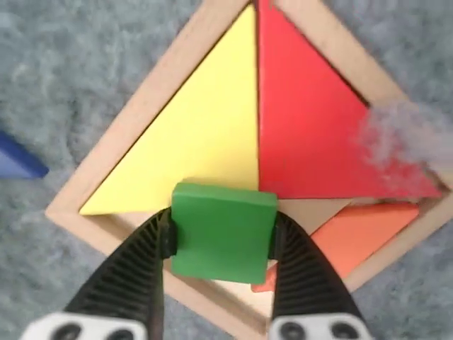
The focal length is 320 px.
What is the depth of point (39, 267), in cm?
14.6
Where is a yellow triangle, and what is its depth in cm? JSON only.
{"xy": [202, 138], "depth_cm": 11.2}
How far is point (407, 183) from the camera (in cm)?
12.1
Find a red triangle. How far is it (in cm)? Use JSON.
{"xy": [312, 155], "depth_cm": 11.6}
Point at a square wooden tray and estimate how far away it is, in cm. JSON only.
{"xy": [241, 312], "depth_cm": 15.1}
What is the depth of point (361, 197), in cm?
13.1
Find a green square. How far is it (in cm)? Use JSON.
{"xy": [225, 224], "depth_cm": 11.3}
